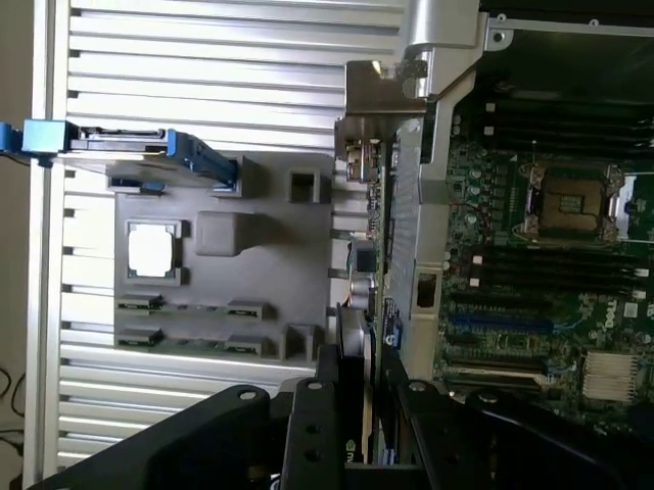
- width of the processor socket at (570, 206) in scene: 8.0 cm
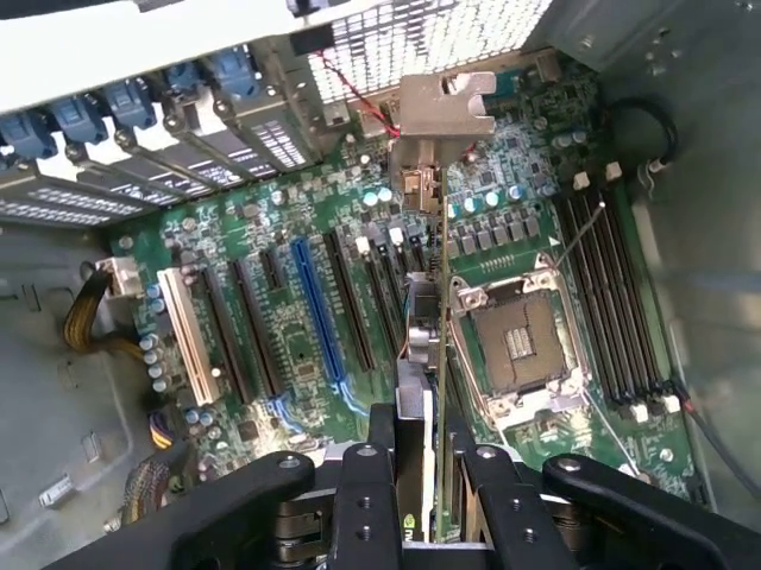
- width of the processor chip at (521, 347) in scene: 4.8 cm
